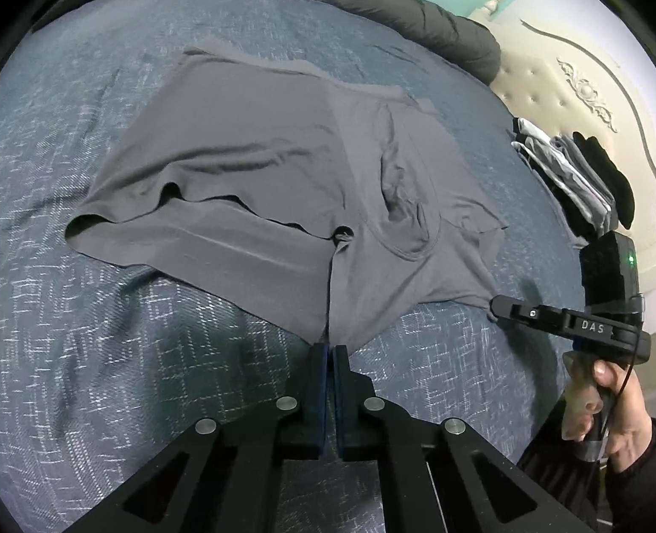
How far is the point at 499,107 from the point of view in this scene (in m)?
0.70

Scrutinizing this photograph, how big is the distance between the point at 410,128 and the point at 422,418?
28.8 cm

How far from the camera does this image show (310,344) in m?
0.12

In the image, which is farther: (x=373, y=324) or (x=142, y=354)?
(x=373, y=324)

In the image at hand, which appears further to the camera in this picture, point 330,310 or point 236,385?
point 330,310

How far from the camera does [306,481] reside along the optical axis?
0.09 m

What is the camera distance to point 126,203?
0.357ft

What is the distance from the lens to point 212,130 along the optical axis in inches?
5.85

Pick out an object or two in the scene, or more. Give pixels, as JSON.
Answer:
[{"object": "cream tufted headboard", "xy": [552, 90]}, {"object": "rolled dark grey duvet", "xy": [446, 38]}]

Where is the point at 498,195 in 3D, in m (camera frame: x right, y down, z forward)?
(0.257, -0.111, 0.327)

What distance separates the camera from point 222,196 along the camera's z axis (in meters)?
0.14

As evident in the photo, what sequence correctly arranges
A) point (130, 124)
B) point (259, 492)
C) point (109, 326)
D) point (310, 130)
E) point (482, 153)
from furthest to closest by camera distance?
point (482, 153) > point (310, 130) > point (130, 124) > point (109, 326) > point (259, 492)

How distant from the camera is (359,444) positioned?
0.06 meters

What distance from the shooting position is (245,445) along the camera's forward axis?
54mm

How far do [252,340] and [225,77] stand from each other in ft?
0.70

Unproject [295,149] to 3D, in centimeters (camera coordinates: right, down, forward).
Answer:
(-2.2, -8.3, 17.2)

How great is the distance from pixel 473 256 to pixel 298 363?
0.605ft
